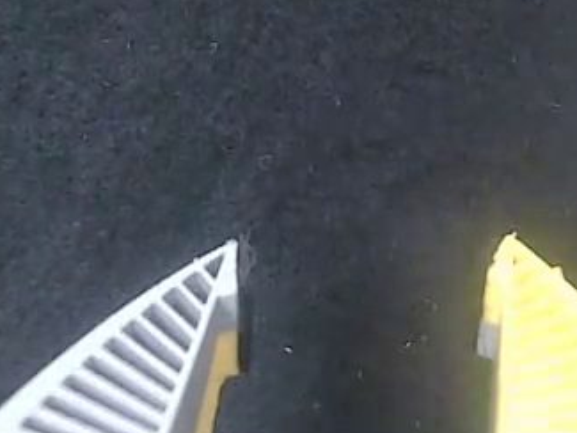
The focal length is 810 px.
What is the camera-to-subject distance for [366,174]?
0.604 ft

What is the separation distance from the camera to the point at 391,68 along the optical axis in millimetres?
193

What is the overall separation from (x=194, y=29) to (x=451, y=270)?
0.08 metres

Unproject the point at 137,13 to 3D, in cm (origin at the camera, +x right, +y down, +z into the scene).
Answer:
(-3.5, -4.7, 18.7)

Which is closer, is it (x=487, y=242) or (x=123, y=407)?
(x=123, y=407)

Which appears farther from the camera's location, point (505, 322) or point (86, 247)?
point (86, 247)

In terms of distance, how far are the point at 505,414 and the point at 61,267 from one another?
0.330ft

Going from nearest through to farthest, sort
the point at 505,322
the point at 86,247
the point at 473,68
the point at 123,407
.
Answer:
the point at 123,407, the point at 505,322, the point at 86,247, the point at 473,68

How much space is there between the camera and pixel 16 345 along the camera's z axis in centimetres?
16.3

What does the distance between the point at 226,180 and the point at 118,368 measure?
0.09 metres

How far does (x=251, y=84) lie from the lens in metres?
0.19

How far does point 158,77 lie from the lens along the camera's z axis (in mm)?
183

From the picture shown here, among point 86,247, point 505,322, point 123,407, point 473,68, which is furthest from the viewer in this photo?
point 473,68

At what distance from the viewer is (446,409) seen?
17.2 cm

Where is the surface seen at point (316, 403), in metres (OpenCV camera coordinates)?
(0.006, 0.038, 0.169)

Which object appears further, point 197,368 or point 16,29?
point 16,29

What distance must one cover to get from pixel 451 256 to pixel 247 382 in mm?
53

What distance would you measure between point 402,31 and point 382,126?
0.089ft

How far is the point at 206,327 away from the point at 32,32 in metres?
0.10

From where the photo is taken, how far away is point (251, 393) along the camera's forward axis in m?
0.17

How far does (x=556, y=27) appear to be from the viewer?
20.3cm

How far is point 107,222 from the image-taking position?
17.2cm

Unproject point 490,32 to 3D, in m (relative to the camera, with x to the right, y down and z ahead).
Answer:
(0.051, -0.047, 0.200)
